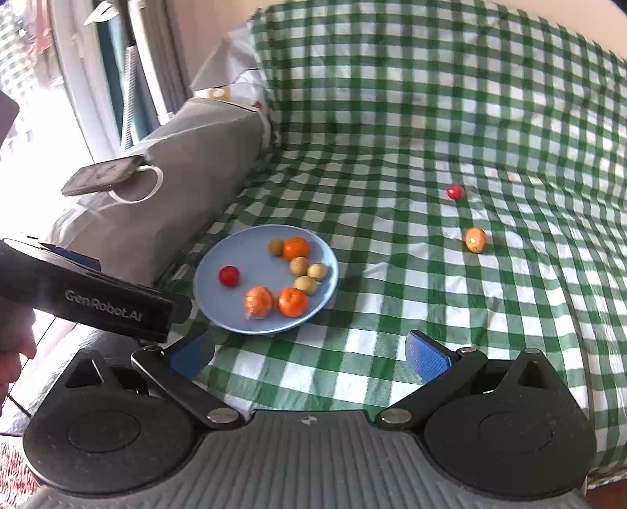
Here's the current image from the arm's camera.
Operator: From the camera's point of view, which is nearer: the spot at pixel (269, 195) or the spot at pixel (339, 257)?
Robot: The spot at pixel (339, 257)
Operator: Is the camera more than 100 centimetres away from the small red fruit at (455, 192)? (Y/N)
Robot: N
Operator: The spot at pixel (430, 345) — depth?
Robot: Approximately 10.7 centimetres
Operator: Depth comparison between the spot at pixel (218, 102) and the spot at pixel (408, 234): which is farther?
Robot: The spot at pixel (218, 102)
Operator: Tell me the distance between the camera and the spot at pixel (125, 45).
Robot: Approximately 54.6 centimetres
Operator: is the spot at pixel (229, 384) closer than 10 centimetres to the camera
(Y/N)
Robot: N
Operator: what is distance between the spot at pixel (430, 345) and the small red fruit at (455, 192)
Robot: Approximately 48.5 centimetres
Operator: Between the spot at pixel (339, 257) and the spot at pixel (408, 234), how far is it?
Robot: Approximately 12.5 centimetres
